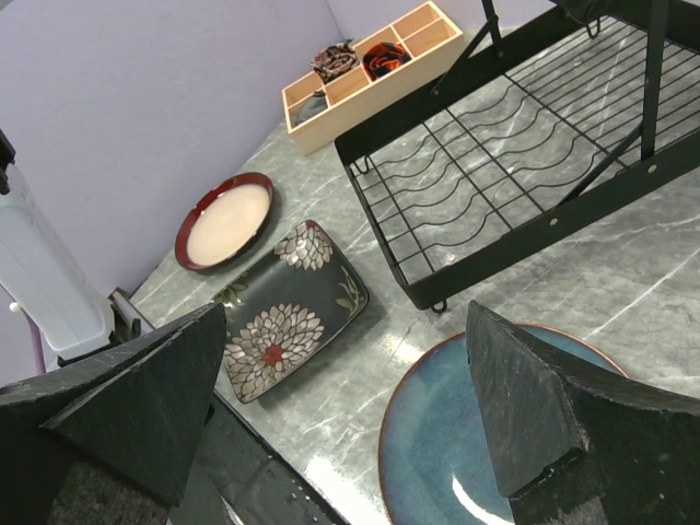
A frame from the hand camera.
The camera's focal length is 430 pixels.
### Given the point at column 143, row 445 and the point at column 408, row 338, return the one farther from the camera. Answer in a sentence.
Seen from the camera, of the point at column 143, row 445 and the point at column 408, row 338 the further one is the point at column 408, row 338.

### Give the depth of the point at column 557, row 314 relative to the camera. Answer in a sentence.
The camera sees the point at column 557, row 314 at a depth of 39.9 centimeters.

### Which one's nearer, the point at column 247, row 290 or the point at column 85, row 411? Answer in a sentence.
Of the two, the point at column 247, row 290 and the point at column 85, row 411, the one nearest the camera is the point at column 85, row 411.

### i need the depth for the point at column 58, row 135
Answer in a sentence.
The distance between the lens and the point at column 58, row 135 is 65.0 centimeters.

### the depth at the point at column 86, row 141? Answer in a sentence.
The distance from the camera to the point at column 86, row 141 is 67.9 centimeters.

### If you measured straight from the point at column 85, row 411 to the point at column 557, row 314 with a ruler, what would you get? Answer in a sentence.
The point at column 85, row 411 and the point at column 557, row 314 sit about 40.0 centimeters from each other.

